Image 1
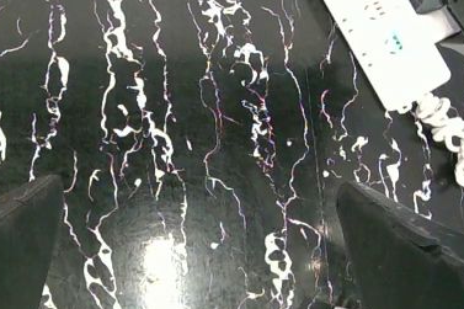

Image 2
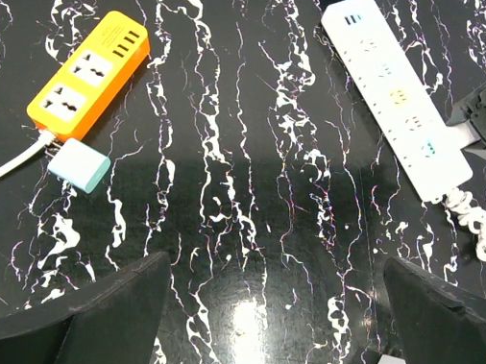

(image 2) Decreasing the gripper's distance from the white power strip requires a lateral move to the right.
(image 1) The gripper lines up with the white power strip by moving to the right.
